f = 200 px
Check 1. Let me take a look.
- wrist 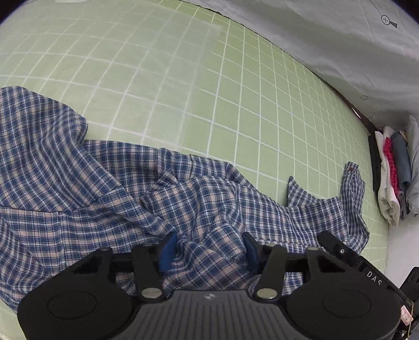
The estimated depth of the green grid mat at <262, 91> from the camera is 29.8 cm.
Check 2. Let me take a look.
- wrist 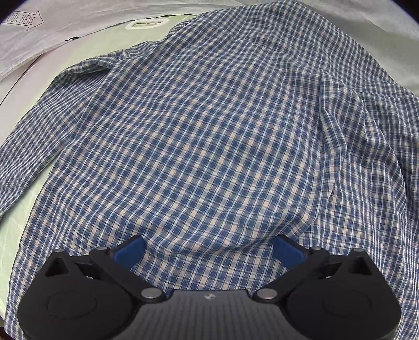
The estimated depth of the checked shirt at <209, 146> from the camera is 18.5 cm.
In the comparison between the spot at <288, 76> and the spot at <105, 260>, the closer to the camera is the spot at <105, 260>.
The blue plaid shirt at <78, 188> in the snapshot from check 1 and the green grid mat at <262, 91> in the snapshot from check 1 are 30.5 cm apart.
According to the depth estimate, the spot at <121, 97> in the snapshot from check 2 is 21.1 cm from the camera.
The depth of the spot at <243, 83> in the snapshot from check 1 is 28.1 cm.
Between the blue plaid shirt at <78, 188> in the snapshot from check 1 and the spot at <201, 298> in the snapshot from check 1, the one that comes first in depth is the spot at <201, 298> in the snapshot from check 1.
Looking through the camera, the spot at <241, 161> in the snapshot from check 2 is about 18.2 cm away.
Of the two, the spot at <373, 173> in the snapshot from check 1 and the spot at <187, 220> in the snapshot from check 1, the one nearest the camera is the spot at <187, 220> in the snapshot from check 1.
